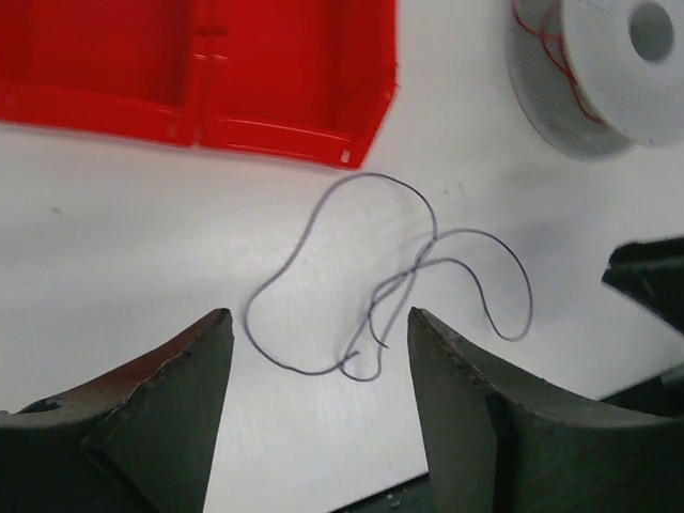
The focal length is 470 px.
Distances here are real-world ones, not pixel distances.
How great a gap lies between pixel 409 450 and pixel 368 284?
0.148 m

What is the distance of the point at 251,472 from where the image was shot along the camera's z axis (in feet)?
1.147

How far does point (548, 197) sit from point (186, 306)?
349mm

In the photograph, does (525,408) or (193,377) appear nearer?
(525,408)

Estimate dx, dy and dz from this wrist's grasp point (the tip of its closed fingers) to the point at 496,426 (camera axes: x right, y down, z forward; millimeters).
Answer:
(32, 6, -77)

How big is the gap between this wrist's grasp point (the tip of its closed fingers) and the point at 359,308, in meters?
0.236

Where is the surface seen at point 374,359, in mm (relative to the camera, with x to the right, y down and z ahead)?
(26, 87, 386)

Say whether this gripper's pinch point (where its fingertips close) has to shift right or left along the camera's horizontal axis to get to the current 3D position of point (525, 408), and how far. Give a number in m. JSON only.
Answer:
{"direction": "right", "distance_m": 0.036}

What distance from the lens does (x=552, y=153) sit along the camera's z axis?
0.456 metres

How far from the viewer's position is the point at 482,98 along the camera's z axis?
16.94 inches

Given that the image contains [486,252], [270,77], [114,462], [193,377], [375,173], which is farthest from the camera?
[486,252]

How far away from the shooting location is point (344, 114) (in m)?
0.356

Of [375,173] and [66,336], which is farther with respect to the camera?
[375,173]

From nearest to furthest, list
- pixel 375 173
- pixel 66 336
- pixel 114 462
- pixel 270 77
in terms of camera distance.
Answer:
pixel 114 462 < pixel 66 336 < pixel 270 77 < pixel 375 173

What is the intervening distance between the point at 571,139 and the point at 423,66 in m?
0.172

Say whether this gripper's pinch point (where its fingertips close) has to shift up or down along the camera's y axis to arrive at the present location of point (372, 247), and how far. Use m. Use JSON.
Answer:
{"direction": "up", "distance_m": 0.028}

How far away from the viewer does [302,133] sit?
31.8 cm

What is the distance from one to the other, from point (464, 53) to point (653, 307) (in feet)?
0.875

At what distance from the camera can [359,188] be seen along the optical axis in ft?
1.265

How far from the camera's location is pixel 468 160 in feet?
1.387

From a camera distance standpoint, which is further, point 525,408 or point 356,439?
point 356,439

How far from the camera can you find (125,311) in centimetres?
32.2

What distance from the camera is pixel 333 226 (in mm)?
377

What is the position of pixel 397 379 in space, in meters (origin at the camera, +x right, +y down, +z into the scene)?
(0.045, 0.106, 0.393)

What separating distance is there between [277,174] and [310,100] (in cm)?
6.5

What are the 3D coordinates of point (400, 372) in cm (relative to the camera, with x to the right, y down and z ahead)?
(4.8, 9.9, 39.4)

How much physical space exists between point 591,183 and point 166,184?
1.331 ft
